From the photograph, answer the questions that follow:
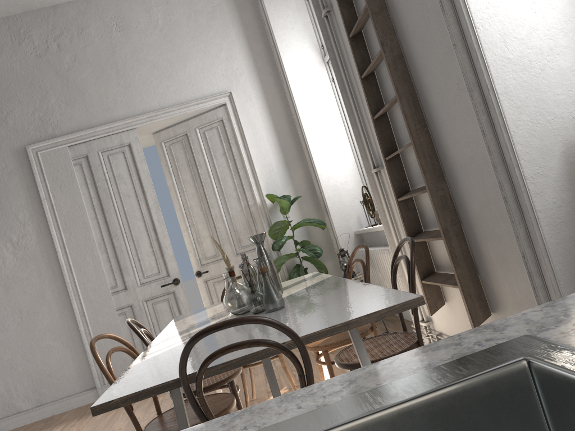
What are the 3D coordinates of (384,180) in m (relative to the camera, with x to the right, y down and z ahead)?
(0.67, -0.27, 3.44)

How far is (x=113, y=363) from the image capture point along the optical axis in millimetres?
5524

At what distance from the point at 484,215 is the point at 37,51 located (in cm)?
540

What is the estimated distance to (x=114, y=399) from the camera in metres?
1.51

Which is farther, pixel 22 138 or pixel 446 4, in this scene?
pixel 22 138

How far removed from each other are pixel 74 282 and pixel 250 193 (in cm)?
220

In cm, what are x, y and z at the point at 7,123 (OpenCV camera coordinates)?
(-314, -108, 558)

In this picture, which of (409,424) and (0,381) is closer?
(409,424)

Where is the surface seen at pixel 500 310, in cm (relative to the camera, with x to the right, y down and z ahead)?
(102, 44, 239)

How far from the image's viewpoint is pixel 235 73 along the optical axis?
589cm

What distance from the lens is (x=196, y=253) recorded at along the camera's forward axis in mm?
6080

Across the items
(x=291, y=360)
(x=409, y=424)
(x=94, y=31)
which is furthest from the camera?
(x=94, y=31)

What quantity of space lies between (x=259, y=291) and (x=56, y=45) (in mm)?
4572

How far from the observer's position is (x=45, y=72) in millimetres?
5665

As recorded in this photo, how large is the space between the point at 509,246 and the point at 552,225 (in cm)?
27

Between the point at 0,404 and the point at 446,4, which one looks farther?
the point at 0,404

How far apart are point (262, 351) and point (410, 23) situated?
68.5 inches

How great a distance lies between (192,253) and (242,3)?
10.1 ft

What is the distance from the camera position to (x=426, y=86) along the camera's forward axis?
8.01ft

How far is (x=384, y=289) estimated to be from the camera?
2.00 m

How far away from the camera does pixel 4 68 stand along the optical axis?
562 cm

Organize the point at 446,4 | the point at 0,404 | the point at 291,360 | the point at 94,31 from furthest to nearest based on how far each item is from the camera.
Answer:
the point at 94,31
the point at 0,404
the point at 446,4
the point at 291,360

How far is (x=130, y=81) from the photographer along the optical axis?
576 cm
